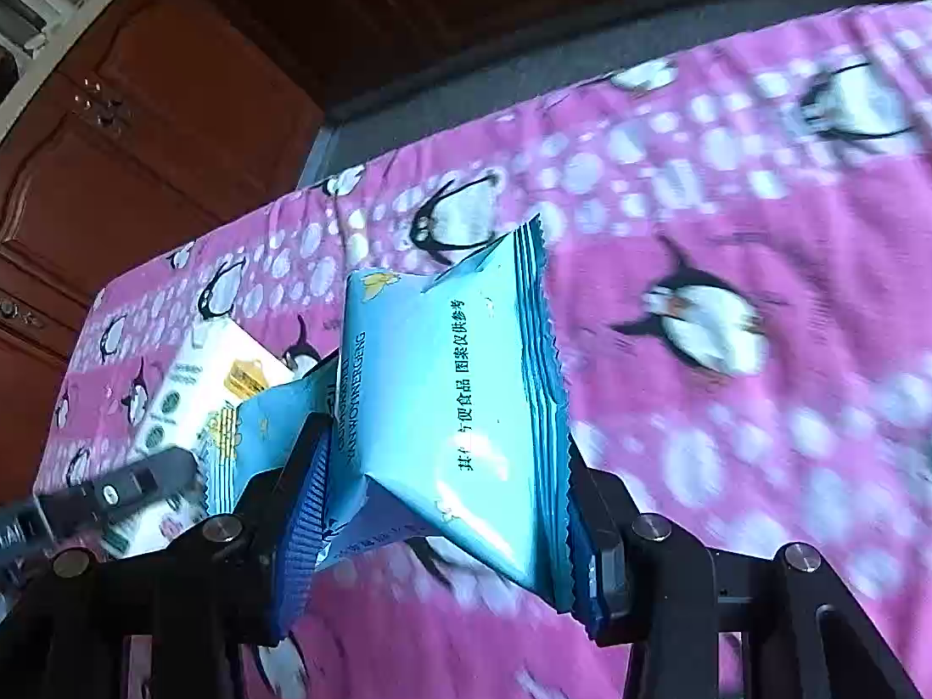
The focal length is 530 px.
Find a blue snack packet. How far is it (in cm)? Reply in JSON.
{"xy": [451, 437], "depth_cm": 9.8}
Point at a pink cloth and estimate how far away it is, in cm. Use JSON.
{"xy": [846, 219], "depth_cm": 13.8}
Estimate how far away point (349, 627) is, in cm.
18.2
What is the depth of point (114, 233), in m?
0.884
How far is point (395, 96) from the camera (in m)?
1.305
